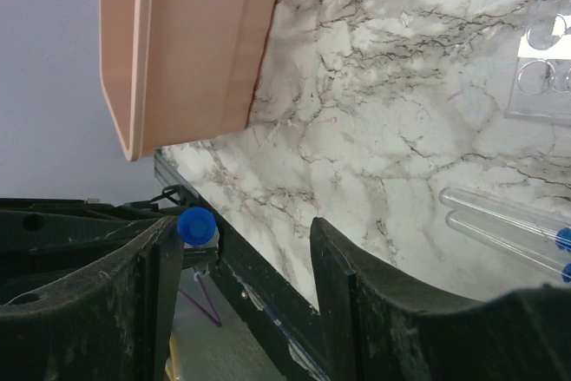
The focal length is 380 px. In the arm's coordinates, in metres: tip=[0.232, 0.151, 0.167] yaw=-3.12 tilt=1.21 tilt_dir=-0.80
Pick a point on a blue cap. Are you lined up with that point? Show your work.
Blue cap: pixel (196, 222)
Where the gripper would land if lowered vertically: (478, 189)
Offset right in the picture: about 0.010 m, ignoring height (the point only appears left of the landing spot because of the viewpoint)
Offset up in the picture: about 0.006 m, ignoring height (the point only appears below the landing spot because of the viewpoint)
Picture right, in the arm's axes = (cos(yaw), sin(yaw)) = (cos(-3.12), sin(-3.12)) = (-1.000, -0.022)
Picture up, in the arm's axes = (-sin(yaw), cos(yaw)) = (0.022, -1.000)
Move = offset right * picture right + offset up * picture up = 0.010 * (-1.000, -0.022) + 0.006 * (0.022, -1.000) = (-0.010, -0.006) m
Target = tip + move = (0.232, 0.151) + (-0.010, -0.006) = (0.222, 0.145) m
Length of the move = sqrt((-0.010)^2 + (-0.006)^2) = 0.012 m
Lined up (within 0.02 m)? 0.012 < 0.02, so yes
